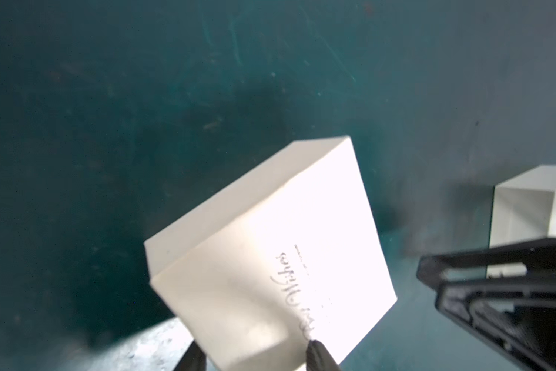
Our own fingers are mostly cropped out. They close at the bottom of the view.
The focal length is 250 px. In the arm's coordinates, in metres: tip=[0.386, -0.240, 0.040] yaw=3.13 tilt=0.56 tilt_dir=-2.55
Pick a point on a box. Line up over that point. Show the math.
Box: pixel (270, 274)
Spot straight below the gripper: (257, 356)
Error right in the picture ≈ -0.002 m
Error up in the picture ≈ 0.036 m
Picture right, in the arm's axes = (cos(yaw), sin(yaw)) = (cos(3.13), sin(3.13)) = (-1.000, 0.012)
Picture up, in the arm's axes = (-sin(yaw), cos(yaw)) = (-0.012, -1.000)
Move = error right × picture right + error up × picture up = -0.002 × (-1.000, 0.012) + 0.036 × (-0.012, -1.000) = (0.002, -0.036) m
Target = tip + move = (0.386, -0.240) + (0.002, -0.036) = (0.388, -0.276) m
Length of the move = √(0.002² + (-0.036)²) = 0.036 m
Lined up before the move (within 0.02 m)? 0.036 ≥ 0.02, so no
